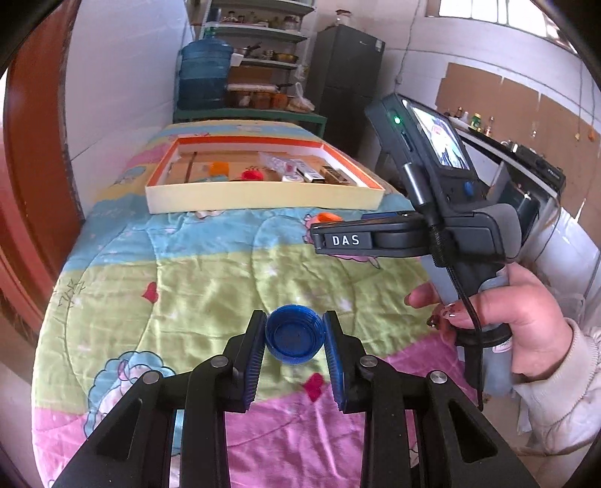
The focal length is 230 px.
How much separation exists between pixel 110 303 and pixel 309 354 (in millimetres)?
149

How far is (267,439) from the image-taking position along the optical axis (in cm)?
9.5

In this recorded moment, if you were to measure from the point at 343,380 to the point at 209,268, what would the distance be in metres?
0.146

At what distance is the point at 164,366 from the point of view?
0.113 metres

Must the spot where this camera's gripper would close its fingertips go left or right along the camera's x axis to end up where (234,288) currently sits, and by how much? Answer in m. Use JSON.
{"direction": "left", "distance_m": 0.047}

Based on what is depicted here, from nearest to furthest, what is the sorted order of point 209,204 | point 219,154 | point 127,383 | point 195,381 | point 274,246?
point 195,381 < point 127,383 < point 274,246 < point 209,204 < point 219,154

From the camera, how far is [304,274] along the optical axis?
0.195 m

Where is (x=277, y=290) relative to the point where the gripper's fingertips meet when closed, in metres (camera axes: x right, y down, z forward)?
(-0.015, -0.009, 0.047)

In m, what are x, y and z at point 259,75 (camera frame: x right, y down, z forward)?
(-0.202, -1.008, 0.983)

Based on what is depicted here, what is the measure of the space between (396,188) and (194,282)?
5.669ft

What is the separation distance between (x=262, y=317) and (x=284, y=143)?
416 mm

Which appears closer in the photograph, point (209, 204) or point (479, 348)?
point (479, 348)

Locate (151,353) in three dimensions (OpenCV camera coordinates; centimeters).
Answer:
(-9.1, 6.0, 11.7)

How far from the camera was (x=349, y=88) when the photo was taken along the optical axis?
5.857 feet

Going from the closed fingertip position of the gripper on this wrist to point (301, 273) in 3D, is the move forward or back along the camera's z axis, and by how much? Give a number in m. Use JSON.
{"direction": "forward", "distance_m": 0.065}

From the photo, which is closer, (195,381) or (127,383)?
(195,381)

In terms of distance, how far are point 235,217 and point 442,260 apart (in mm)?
199

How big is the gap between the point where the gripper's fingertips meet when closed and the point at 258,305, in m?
0.043

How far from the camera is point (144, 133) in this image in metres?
0.425

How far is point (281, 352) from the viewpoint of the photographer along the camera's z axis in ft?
0.352

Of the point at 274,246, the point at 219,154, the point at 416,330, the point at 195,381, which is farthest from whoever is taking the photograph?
the point at 219,154

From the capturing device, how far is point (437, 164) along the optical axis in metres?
0.099

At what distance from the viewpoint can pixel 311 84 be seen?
6.095 ft

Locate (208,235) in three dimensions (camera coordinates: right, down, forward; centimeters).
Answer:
(-8.3, -2.0, 20.8)

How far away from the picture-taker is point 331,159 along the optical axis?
429 millimetres

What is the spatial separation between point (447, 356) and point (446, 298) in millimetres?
65

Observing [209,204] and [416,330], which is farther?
[209,204]
